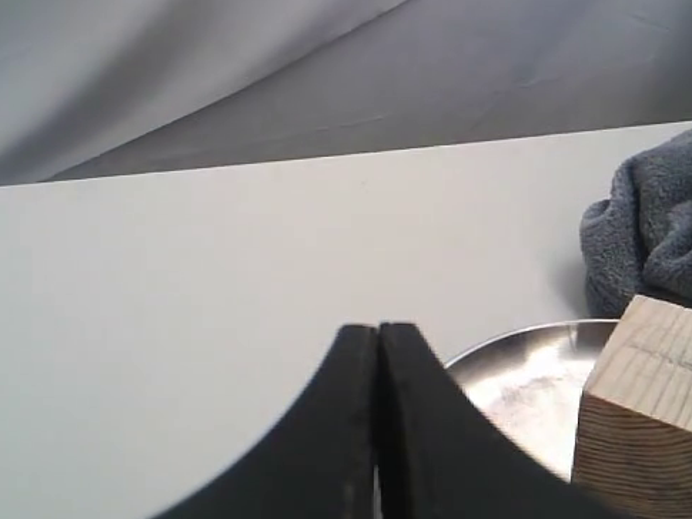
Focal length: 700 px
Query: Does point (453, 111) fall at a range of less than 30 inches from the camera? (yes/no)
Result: No.
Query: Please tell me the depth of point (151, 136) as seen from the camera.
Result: 1143 millimeters.
